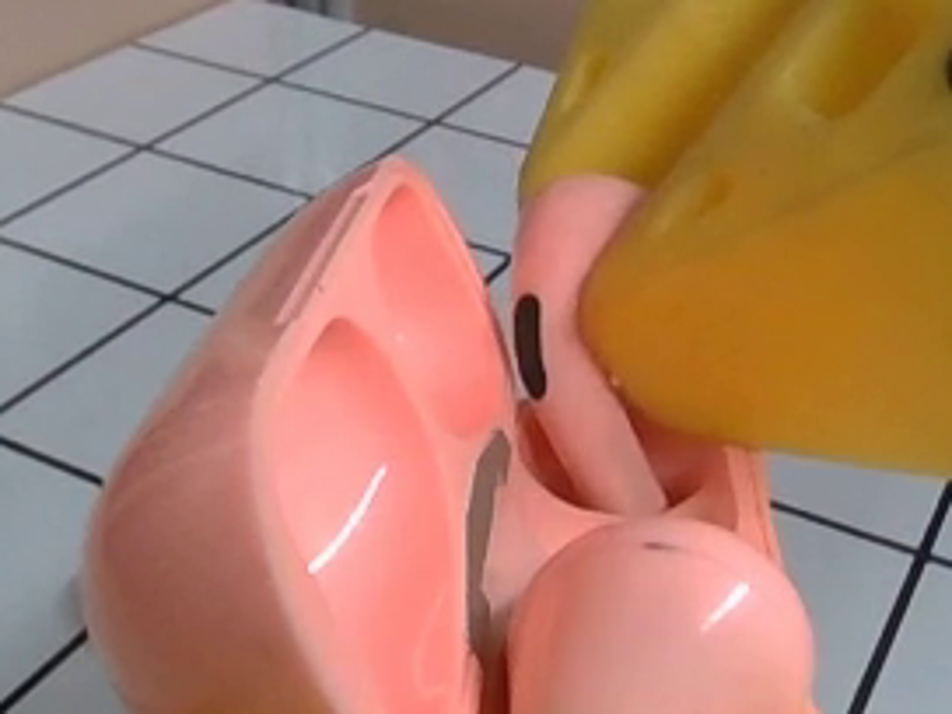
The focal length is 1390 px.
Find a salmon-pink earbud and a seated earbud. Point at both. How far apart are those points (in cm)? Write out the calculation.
Salmon-pink earbud: pixel (663, 642), depth: about 6.6 cm
Seated earbud: pixel (568, 222), depth: about 11.2 cm
Difference across the image: about 2.3 cm
Depth difference = 11.2 - 6.6 = 4.6 cm
Straight-line distance = sqrt(difference across the image^2 + depth difference^2) = sqrt(2.3^2 + 4.6^2) = 5.1 cm
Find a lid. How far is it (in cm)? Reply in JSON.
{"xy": [288, 526], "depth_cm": 5.9}
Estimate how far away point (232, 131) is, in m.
0.678
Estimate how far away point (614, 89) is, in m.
0.117
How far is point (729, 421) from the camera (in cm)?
10.4
